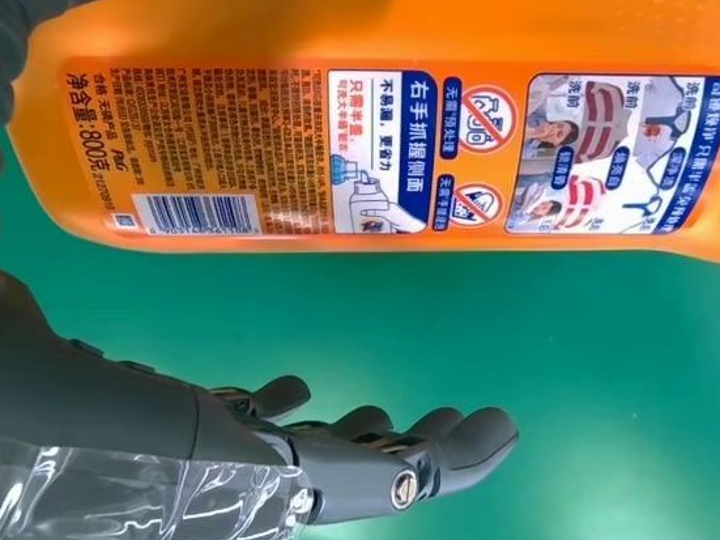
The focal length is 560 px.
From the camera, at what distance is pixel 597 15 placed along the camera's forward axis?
116 mm

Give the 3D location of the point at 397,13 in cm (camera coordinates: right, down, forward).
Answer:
(0.8, -5.3, 11.7)

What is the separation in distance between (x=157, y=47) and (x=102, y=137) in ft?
0.082

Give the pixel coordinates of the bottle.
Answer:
(464,106)

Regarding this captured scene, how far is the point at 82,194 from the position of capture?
5.54 inches

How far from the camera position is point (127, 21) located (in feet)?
0.394

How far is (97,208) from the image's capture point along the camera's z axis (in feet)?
0.469

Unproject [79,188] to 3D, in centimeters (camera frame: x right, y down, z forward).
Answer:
(-6.8, -2.0, 14.0)

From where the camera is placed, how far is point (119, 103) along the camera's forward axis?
127 mm

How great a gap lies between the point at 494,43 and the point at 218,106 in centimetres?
6.1

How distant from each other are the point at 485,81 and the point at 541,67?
1.2cm

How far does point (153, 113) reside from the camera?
0.128 m

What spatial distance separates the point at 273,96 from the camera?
124 millimetres

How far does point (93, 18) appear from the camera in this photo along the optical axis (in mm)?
120

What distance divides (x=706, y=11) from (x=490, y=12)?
0.046 m
